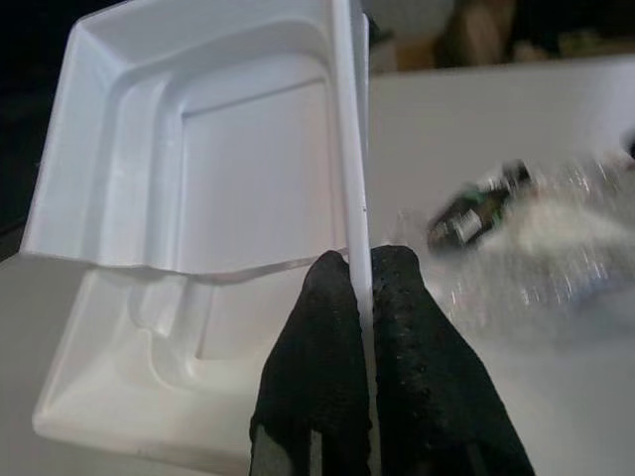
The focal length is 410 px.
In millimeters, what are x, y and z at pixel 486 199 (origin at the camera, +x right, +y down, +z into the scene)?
(140, -31, 338)

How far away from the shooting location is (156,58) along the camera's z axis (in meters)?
0.17

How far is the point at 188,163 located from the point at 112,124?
0.04 meters

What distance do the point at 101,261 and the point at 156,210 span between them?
0.096 ft

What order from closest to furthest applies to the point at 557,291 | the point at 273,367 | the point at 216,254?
the point at 273,367 → the point at 216,254 → the point at 557,291

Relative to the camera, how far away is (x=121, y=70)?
176 mm

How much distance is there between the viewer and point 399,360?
0.199 ft

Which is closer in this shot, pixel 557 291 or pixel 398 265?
pixel 398 265

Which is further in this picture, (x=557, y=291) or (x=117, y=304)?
(x=557, y=291)

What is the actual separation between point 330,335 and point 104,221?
13.8cm

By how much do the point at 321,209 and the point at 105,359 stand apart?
106mm

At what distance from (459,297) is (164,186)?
219mm

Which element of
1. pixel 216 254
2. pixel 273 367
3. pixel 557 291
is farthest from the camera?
pixel 557 291

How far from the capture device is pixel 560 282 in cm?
28.6

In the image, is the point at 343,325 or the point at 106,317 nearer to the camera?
the point at 343,325

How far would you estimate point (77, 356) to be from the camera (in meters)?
0.16

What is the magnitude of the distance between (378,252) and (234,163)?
97mm

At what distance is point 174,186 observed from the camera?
17.3 cm

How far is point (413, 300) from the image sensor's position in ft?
0.23

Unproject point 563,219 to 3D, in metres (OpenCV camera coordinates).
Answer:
(0.200, -0.014, 0.330)

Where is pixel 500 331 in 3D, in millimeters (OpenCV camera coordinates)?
(120, 63, 266)

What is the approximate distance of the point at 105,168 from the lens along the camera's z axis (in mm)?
168

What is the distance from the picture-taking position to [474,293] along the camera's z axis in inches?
11.57
